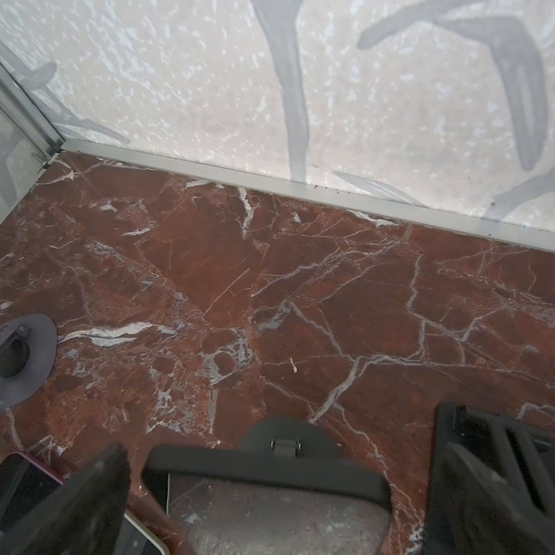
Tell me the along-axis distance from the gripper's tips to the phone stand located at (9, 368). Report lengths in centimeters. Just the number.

16.2

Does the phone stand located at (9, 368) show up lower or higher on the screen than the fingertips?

Higher

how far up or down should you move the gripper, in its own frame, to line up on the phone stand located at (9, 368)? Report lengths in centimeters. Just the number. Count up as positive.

-11.0

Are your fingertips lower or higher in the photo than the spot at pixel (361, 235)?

Lower

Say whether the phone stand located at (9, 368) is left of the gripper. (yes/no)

Yes

